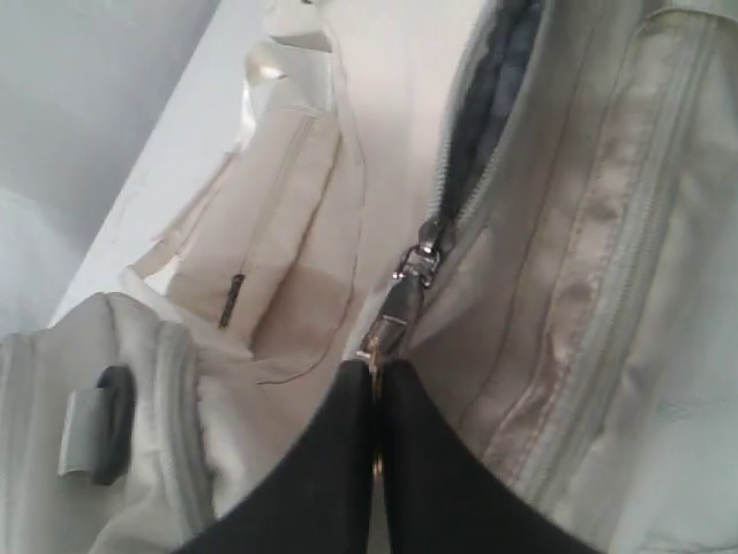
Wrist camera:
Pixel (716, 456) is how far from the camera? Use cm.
Approx. 23 centimeters.

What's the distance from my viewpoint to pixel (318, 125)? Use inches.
Approx. 16 inches.

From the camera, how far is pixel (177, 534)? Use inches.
Approx. 7 inches.

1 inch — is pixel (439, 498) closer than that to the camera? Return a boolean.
False

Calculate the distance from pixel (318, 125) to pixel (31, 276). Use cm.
Approx. 44 centimeters.

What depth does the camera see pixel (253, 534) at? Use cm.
Approx. 6 centimeters.

